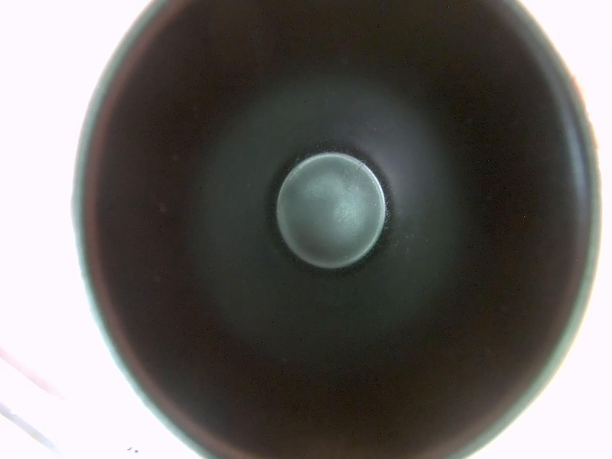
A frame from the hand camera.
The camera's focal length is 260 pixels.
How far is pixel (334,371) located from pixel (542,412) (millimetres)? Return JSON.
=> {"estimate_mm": 203}
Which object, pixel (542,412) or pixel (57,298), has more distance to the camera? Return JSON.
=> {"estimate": "pixel (57,298)"}
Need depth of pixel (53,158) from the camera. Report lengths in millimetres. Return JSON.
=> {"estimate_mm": 199}
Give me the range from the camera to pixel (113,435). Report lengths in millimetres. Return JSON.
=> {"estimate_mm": 199}
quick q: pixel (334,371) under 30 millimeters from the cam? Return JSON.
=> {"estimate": false}
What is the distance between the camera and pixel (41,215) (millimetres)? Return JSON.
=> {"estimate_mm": 200}
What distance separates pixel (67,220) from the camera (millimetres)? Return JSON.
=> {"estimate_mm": 198}
